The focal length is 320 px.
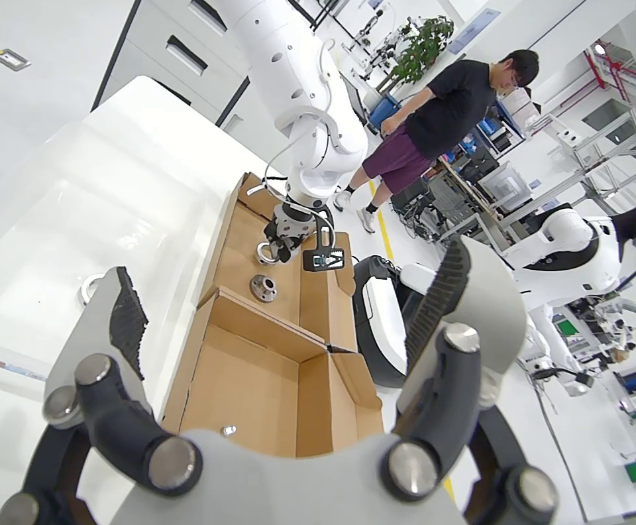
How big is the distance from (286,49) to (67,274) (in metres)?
0.38

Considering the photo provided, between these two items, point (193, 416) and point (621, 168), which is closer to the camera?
point (193, 416)

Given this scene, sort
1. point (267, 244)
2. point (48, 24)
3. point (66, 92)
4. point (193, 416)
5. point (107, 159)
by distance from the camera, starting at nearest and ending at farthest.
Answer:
point (193, 416), point (107, 159), point (267, 244), point (66, 92), point (48, 24)

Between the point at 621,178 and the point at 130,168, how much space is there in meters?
6.07

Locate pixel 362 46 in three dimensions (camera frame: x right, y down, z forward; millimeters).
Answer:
(821, -4145, 5919)

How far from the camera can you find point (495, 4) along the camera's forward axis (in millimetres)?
4193

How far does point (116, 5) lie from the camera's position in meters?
2.16

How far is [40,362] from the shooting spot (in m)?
0.30

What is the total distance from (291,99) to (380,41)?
275.36 inches

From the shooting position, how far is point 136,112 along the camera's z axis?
0.62 meters

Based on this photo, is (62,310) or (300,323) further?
(300,323)

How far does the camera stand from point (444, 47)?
458.9 centimetres

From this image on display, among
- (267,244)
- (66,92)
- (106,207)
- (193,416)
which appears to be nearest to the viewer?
(193,416)

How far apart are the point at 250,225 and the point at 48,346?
1.361ft

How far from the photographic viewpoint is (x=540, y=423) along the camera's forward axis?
3580 mm

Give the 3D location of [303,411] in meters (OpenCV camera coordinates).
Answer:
(-0.027, 0.228, 0.499)

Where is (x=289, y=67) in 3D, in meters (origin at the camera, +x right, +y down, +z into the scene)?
(-0.038, -0.242, 0.382)

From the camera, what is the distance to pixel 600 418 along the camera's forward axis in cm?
465.4

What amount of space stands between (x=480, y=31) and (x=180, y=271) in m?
5.55

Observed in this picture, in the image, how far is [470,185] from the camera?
4.28 meters

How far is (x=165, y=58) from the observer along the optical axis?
90.1 centimetres

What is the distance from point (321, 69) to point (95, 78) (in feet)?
6.21
